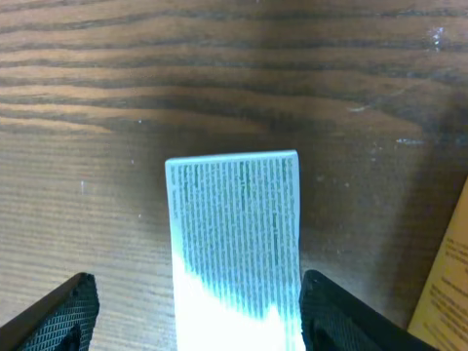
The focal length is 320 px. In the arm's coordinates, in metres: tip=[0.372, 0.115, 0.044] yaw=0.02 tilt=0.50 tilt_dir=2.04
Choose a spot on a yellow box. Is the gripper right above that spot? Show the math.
Yellow box: pixel (455, 320)
Spot straight below the gripper: (203, 265)
Offset right in the image ≈ 0.084 m
Offset up in the image ≈ -0.014 m
Image right, in the arm's axes = (cos(yaw), sin(yaw)) = (cos(0.02), sin(0.02)) = (1.000, 0.020)
Image up, in the arm's axes = (-sin(yaw), cos(yaw)) = (-0.020, 1.000)
Move = offset right · image right + offset up · image up = 0.084 · (1.000, 0.020) + (-0.014) · (-0.020, 1.000) = (0.084, -0.012) m
Target = tip + move = (0.372, 0.115) + (0.084, -0.012) = (0.456, 0.103) m
Length of the move = √(0.084² + (-0.012)²) = 0.085 m
Lined up (within 0.02 m)? 0.085 ≥ 0.02, so no
